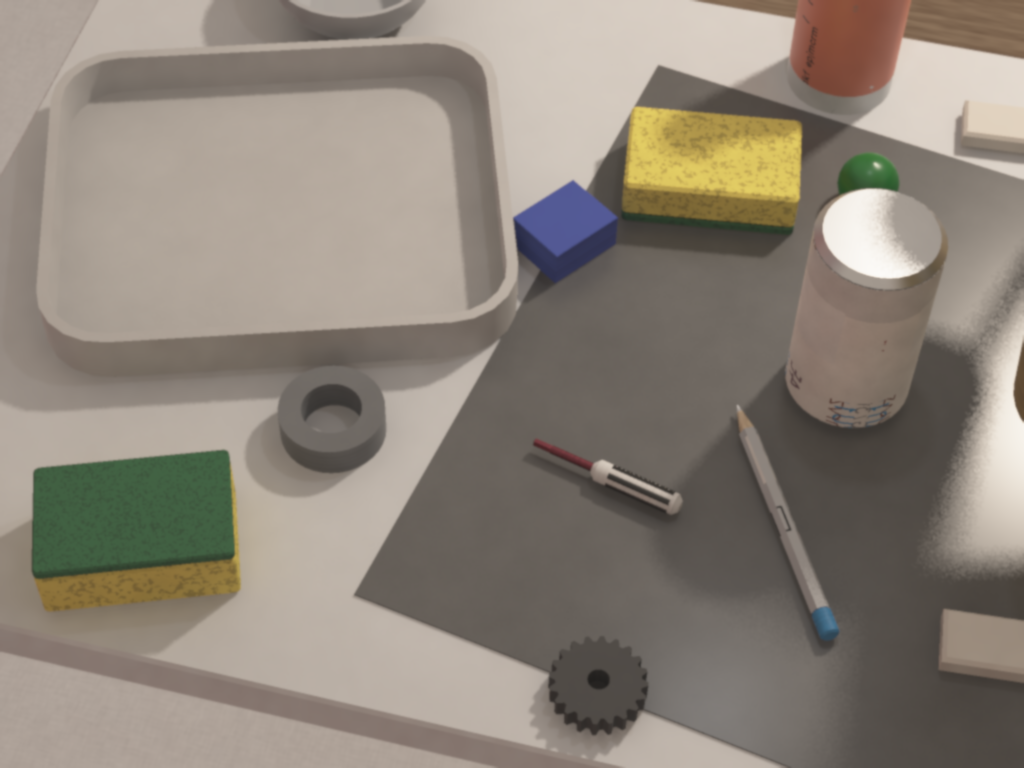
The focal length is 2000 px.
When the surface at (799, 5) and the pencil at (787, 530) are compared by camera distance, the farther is the surface at (799, 5).
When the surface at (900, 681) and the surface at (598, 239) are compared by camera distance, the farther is the surface at (598, 239).
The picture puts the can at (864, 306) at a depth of 97.6 cm.
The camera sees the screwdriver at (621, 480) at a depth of 102.3 cm.
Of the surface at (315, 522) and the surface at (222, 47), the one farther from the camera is the surface at (222, 47).
